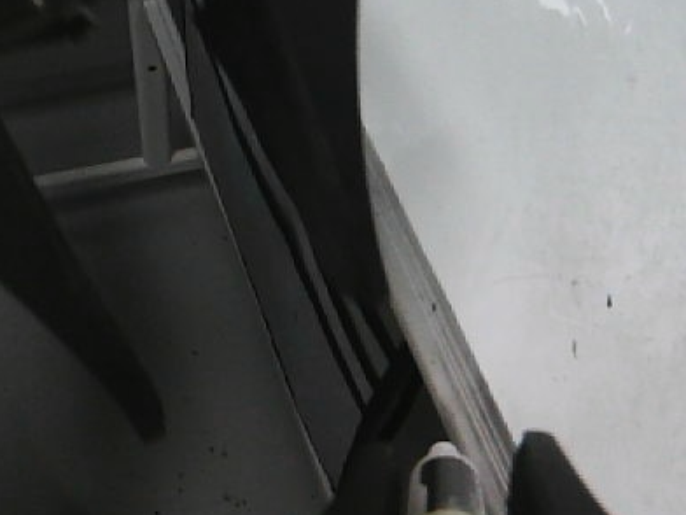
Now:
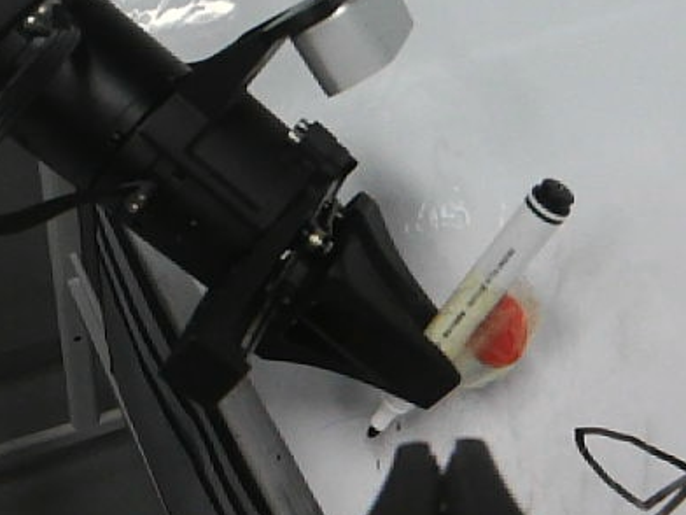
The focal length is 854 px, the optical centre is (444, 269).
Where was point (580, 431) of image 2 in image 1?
out of view
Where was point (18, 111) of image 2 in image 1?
moved
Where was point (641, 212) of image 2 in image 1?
out of view
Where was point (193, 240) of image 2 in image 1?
moved
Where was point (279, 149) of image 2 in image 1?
moved
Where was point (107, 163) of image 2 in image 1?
moved
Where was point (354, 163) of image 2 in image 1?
moved
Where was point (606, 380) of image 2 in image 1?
out of view
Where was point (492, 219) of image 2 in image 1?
out of view
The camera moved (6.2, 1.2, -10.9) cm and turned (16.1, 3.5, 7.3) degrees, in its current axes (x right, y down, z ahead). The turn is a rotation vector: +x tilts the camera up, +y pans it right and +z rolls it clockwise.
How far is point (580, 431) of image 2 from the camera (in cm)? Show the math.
Match in image 1: out of view, so can't triangulate
Depth by eye ≈ 33.3 cm
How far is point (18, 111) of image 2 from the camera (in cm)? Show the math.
Match in image 1: it moved, so can't triangulate
Depth by eye ≈ 25.8 cm
